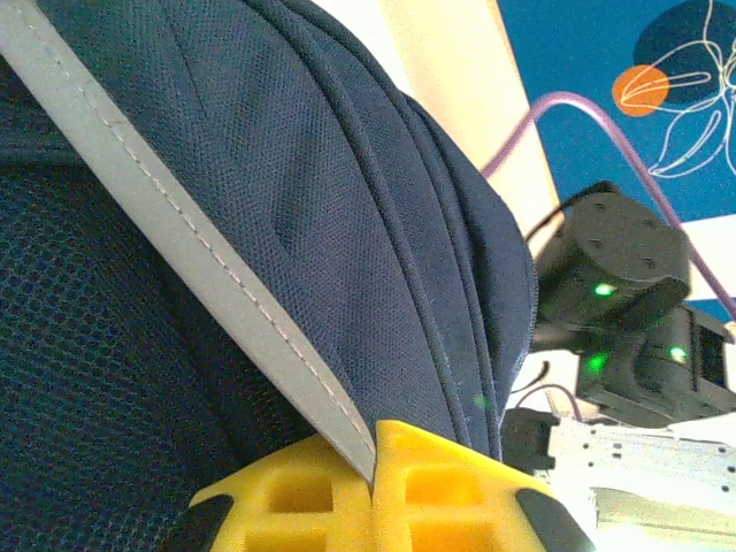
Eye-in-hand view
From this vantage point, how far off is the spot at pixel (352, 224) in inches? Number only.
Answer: 4.3
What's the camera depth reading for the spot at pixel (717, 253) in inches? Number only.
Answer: 24.0
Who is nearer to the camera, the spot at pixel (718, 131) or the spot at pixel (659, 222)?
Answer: spot at pixel (659, 222)
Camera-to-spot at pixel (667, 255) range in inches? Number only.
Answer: 8.8
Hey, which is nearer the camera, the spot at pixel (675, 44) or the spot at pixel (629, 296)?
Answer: spot at pixel (629, 296)
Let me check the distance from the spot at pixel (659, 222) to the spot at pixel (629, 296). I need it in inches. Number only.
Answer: 1.8
